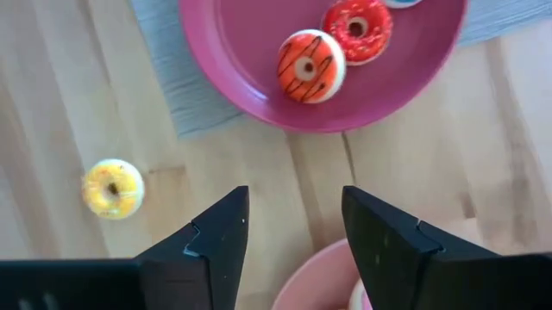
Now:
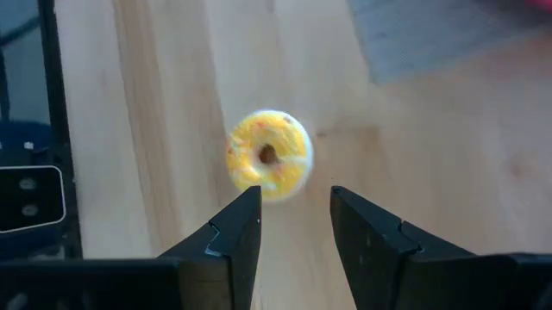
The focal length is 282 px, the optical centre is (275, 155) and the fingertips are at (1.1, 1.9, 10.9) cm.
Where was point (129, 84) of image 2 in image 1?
out of view
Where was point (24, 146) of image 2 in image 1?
out of view
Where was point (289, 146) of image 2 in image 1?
[125, 185]
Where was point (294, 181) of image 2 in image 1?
[130, 206]
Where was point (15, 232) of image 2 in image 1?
out of view
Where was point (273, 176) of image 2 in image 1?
[116, 204]
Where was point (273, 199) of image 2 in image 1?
[117, 218]
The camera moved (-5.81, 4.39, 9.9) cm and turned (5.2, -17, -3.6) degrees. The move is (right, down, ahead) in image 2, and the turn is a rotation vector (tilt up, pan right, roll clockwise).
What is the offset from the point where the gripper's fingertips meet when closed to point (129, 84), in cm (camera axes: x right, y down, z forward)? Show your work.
Same point in image 1: out of view, so can't triangulate
Depth by eye ~ 20.7 cm
Right of the camera = (x - centre x) * depth / focal length = (129 - 275) * 20.7 / 282 = -10.7 cm
Down from the camera = (y - centre y) * depth / focal length = (84 - 155) * 20.7 / 282 = -5.2 cm
From the fingertips = (right, down, depth) - fingertips = (-10.7, -5.2, 20.7) - (1.1, 1.9, 10.9) = (-11.8, -7.1, 9.8) cm
Would closing now pinch that exact spot? no
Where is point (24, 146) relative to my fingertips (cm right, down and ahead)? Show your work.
Same point in image 1: out of view, so can't triangulate
Depth by eye ~ 23.8 cm
Right of the camera ~ -21.5 cm
Down from the camera ~ -0.8 cm
From the fingertips = (right, down, depth) - fingertips = (-21.5, -0.8, 23.8) - (1.1, 1.9, 10.9) = (-22.6, -2.7, 12.9) cm
Would closing now pinch that exact spot? no
